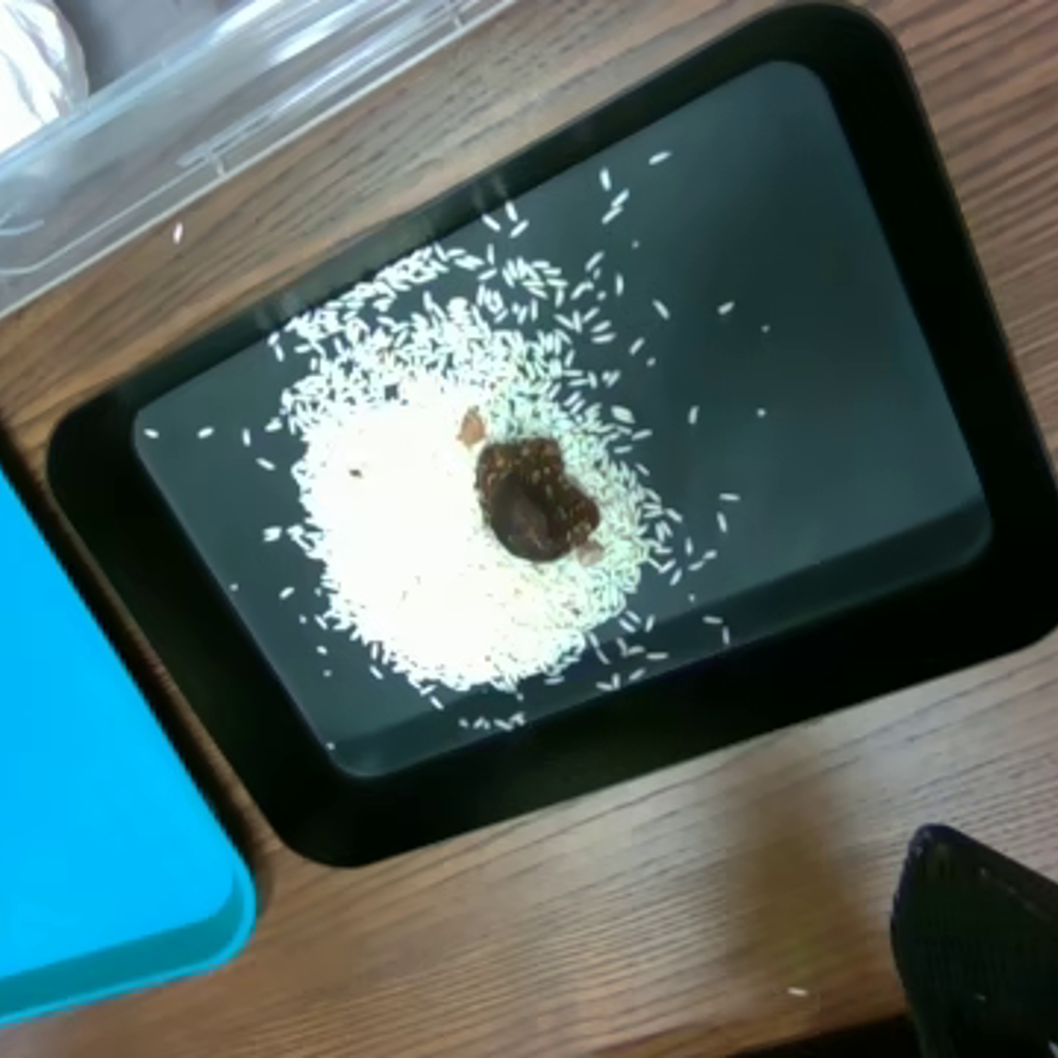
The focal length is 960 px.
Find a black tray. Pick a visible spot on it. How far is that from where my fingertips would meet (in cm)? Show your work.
Where the fingertips would meet: pixel (433, 875), depth ≈ 9.5 cm
Black tray: pixel (897, 571), depth ≈ 30.7 cm
Ahead = object depth − fingertip depth = 30.7 − 9.5 = 21.2 cm
Right of the fingertips ≈ 15.0 cm
Down from the fingertips ≈ -2.0 cm
Total distance = √(ahead² + right² + down²) = √(21.2² + 15.0² + (-2.0)²) = 26.0 cm
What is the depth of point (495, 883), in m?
0.385
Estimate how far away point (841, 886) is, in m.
0.355
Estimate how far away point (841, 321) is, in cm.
28.3
